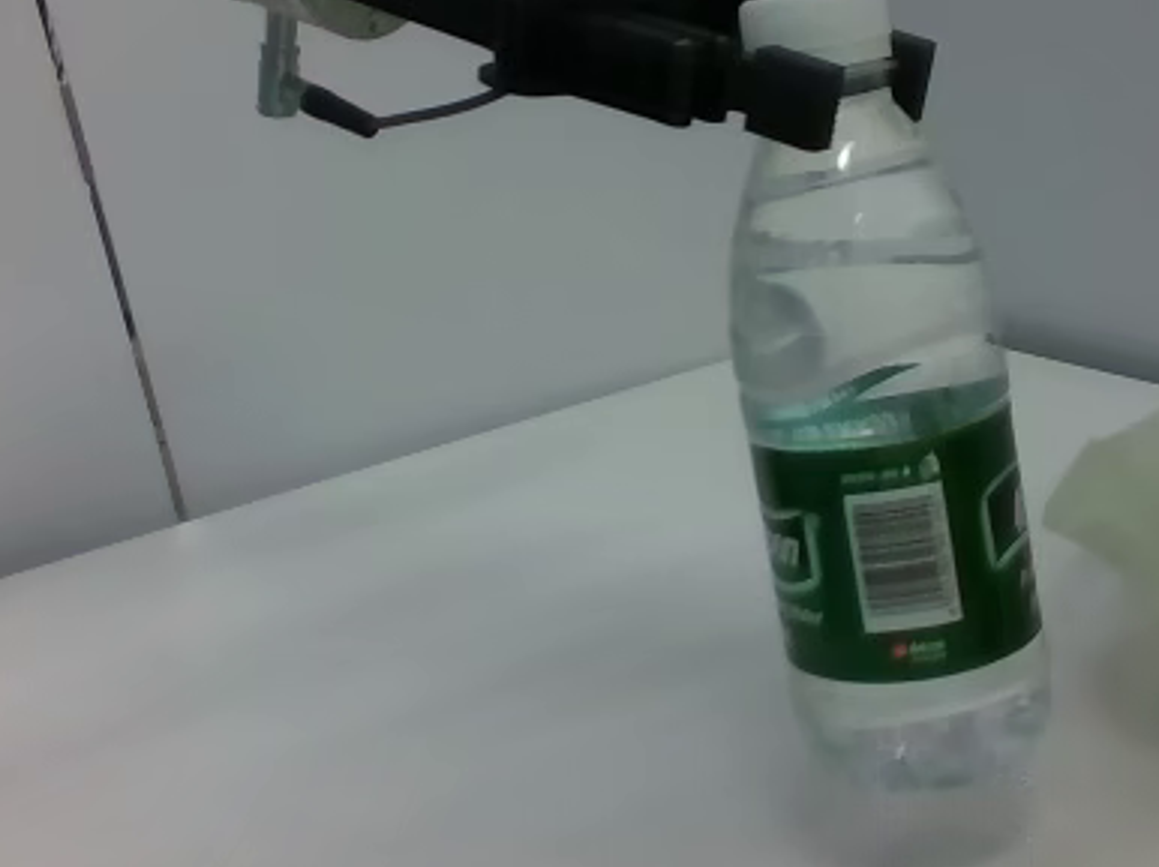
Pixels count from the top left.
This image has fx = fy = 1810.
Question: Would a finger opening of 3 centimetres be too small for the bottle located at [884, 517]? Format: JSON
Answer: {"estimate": true}

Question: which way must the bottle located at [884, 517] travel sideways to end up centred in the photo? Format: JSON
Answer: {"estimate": "left"}

